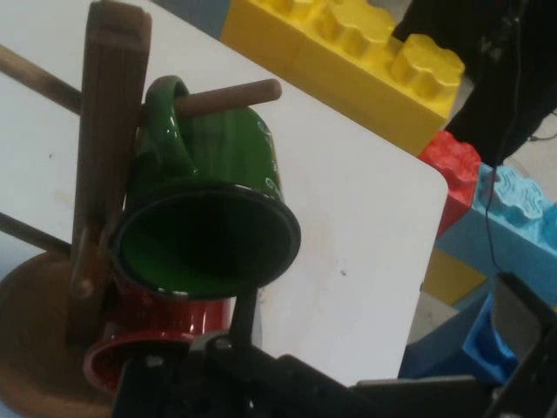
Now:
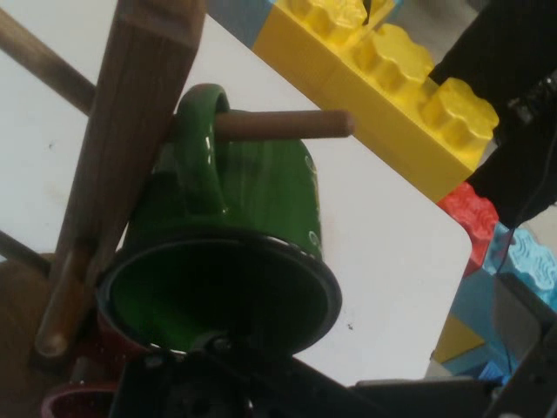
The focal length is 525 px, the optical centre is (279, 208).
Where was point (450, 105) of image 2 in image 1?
[415, 60]
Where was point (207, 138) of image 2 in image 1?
[171, 117]
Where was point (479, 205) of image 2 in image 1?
[461, 149]
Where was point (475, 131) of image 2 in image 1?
[442, 81]
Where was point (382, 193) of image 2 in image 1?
[357, 152]
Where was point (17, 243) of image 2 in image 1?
[41, 232]
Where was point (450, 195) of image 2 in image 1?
[431, 145]
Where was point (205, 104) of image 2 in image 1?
[165, 92]
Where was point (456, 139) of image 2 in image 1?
[426, 91]
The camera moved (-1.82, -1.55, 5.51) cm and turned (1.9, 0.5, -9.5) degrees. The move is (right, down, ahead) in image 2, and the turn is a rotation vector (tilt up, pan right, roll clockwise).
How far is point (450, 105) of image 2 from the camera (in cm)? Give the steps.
Same point in image 1: (415, 60)
Lens distortion: small
Corrected for the turn = (415, 60) rotated by (-1.9, -0.5, 9.5) degrees = (430, 103)
Shift in x = 430 - 450 = -20 px
Pixels from centre = 430 - 279 = 151 px
Depth = (focal length × move right - pixels from centre × move ahead) / shift = (525 × (-1.82) - 151 × 5.51) / (-20) = (-955.5 - 832.01) / (-20) = -1787.51 / (-20) = 89.4 cm
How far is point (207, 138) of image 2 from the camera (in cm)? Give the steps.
Same point in image 1: (171, 117)
Lens distortion: small
Corrected for the turn = (171, 117) rotated by (-1.9, -0.5, 9.5) degrees = (182, 118)
Shift in x = 182 - 207 = -25 px
Pixels from centre = 182 - 279 = -97 px
Depth = (focal length × move right - pixels from centre × move ahead) / shift = (525 × (-1.82) - (-97) × 5.51) / (-25) = (-955.5 - (-534.47)) / (-25) = -421.03 / (-25) = 16.8 cm
